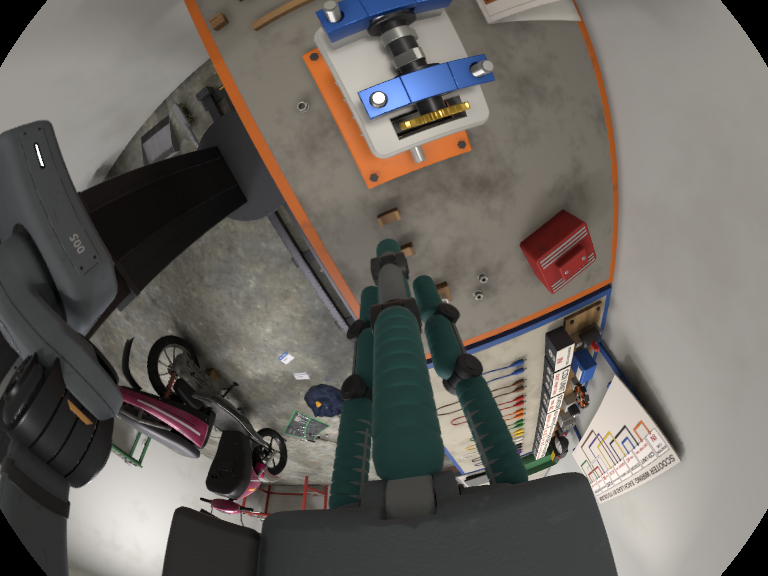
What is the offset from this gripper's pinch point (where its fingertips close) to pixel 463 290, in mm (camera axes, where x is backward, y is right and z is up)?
(-294, 136, -6)

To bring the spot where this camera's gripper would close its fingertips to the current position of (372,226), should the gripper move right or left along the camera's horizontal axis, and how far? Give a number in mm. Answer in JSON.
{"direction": "left", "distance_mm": 25}

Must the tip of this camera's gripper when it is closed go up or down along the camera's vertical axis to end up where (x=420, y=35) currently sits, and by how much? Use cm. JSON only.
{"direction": "up", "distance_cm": 17.3}

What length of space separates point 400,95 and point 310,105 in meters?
0.245

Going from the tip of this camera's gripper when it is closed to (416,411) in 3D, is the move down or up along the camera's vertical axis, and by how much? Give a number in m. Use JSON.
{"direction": "down", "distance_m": 0.028}

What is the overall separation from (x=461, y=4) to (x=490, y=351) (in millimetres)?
662

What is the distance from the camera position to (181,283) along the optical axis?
4.408ft

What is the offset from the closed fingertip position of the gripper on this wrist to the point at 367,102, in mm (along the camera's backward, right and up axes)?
(53, -17, 102)

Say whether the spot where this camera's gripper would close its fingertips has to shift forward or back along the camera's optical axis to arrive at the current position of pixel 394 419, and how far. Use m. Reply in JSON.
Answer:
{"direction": "back", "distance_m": 0.124}

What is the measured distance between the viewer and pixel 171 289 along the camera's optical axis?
1363 mm

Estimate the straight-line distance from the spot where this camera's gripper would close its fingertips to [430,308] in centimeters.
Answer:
3.1

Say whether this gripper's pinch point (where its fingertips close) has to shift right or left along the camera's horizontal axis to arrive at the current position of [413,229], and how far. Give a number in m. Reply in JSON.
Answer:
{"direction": "right", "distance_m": 0.037}

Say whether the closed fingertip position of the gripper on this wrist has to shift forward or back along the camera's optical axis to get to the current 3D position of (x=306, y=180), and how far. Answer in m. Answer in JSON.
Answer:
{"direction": "forward", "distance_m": 0.176}

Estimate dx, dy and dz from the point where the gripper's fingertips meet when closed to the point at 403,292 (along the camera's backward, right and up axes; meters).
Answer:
(0.065, 0.000, -0.003)

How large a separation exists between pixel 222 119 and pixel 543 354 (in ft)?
4.134

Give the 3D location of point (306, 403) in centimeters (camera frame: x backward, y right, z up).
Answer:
(-202.2, -64.7, -96.4)

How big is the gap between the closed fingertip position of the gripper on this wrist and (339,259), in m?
0.267

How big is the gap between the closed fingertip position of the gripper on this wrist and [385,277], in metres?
0.056

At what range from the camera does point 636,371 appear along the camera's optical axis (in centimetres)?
43.1

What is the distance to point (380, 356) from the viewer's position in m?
0.073
